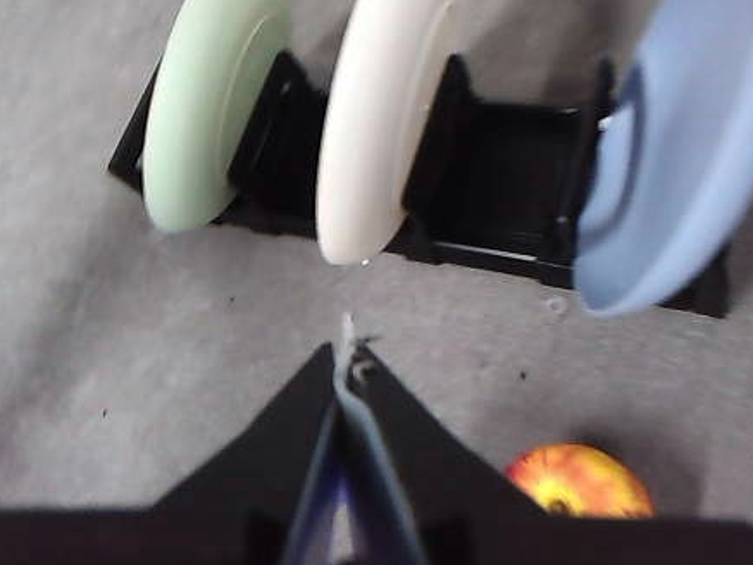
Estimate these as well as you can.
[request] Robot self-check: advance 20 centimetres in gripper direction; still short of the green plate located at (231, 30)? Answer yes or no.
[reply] yes
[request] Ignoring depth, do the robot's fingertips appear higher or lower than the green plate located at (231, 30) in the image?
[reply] lower
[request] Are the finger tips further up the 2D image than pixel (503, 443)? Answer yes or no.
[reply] yes
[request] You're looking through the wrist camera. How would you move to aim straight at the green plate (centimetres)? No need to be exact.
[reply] left 6 centimetres; up 1 centimetre
